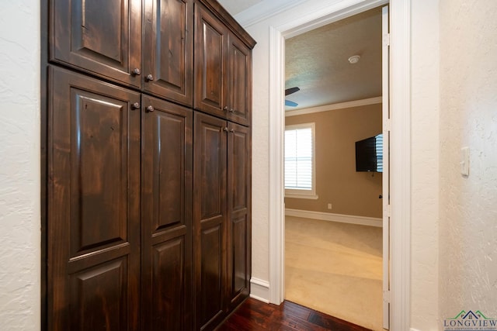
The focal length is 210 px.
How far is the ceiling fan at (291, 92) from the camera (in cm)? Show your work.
Opposite edges: (292, 87), (292, 107)
Real size ≈ 30.5 cm
Apparent size = 107 - 87 = 20 px
Distance = focal length · real size / apparent size = 210 · 30.5 / 20 = 320.2 cm
